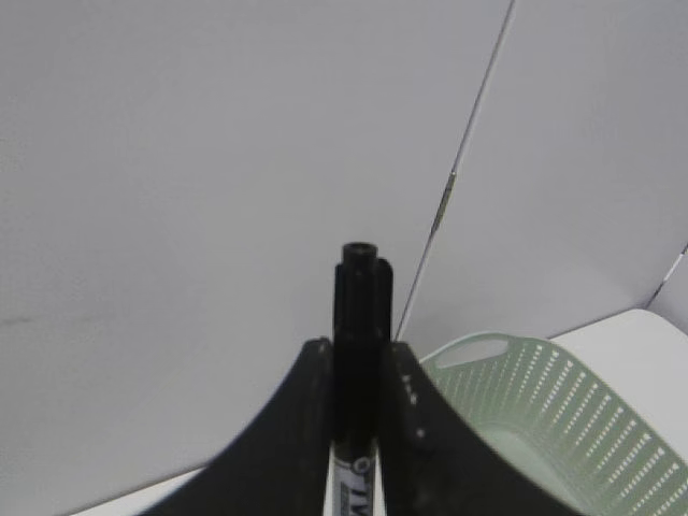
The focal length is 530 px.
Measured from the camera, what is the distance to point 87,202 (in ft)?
0.740

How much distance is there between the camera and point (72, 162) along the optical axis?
0.214 metres

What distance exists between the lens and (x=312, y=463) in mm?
76

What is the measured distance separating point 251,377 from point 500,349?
198 mm

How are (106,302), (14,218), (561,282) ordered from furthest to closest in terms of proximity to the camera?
(561,282)
(106,302)
(14,218)

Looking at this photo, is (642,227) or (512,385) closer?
(512,385)

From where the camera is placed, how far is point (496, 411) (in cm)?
44.2

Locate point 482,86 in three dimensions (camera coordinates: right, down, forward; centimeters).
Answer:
(7.9, -8.8, 30.6)

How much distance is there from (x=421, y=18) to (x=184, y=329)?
205 mm

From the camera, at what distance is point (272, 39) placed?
228mm

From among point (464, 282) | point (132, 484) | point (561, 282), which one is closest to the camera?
point (132, 484)

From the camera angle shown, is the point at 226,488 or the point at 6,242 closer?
the point at 226,488

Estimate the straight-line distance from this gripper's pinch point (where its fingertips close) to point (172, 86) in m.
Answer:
0.153

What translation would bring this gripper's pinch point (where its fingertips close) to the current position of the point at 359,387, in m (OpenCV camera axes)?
(0.001, 0.000, -0.009)

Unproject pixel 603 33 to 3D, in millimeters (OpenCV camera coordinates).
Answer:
(160, -126, 329)

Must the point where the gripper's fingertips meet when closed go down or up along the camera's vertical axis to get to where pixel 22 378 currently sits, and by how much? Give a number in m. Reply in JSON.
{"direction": "down", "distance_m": 0.036}

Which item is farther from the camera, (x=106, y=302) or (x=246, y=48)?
(x=106, y=302)

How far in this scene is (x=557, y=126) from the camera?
35.8 cm

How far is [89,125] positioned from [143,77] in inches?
1.11

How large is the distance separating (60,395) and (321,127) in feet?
0.633

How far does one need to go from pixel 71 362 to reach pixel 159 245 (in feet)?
0.254

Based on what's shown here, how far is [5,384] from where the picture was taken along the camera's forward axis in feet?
0.838

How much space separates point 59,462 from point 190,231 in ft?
0.537

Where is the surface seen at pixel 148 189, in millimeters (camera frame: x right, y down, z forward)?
(-87, -22, 236)

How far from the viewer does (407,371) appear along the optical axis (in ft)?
0.331

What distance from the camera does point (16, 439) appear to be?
27.8cm

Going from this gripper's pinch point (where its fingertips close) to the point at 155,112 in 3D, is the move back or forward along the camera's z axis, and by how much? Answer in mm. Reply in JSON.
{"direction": "forward", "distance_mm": 99}
